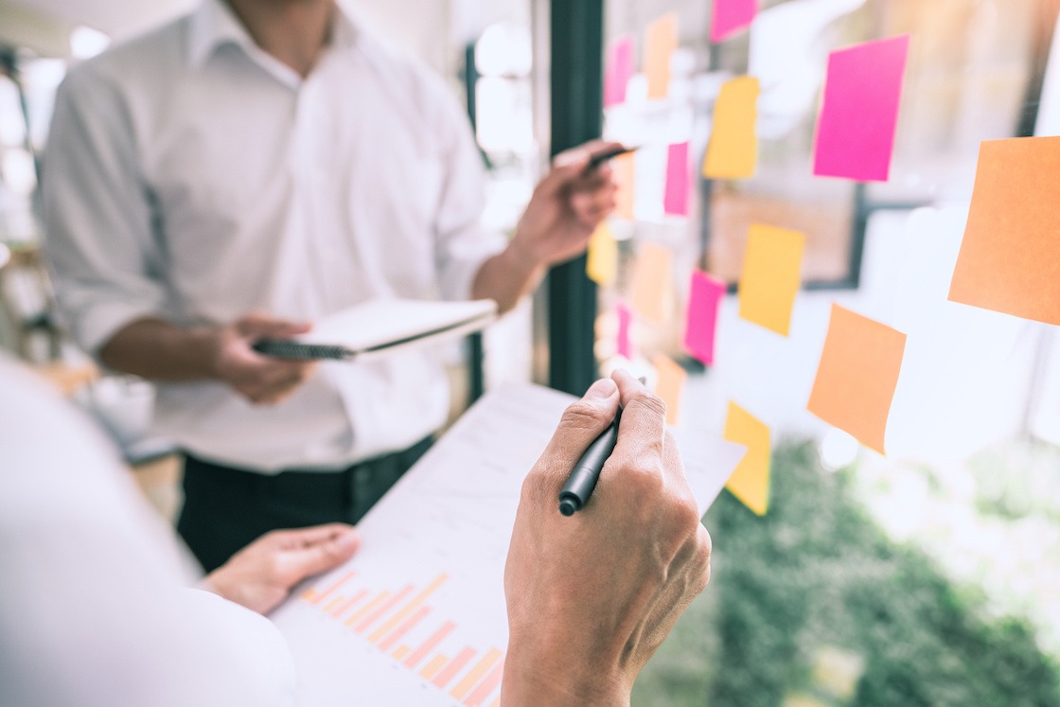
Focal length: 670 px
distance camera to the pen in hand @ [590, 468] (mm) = 328
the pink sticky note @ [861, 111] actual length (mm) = 89
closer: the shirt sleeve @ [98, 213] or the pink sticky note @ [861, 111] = pink sticky note
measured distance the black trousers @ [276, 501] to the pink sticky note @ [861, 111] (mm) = 697
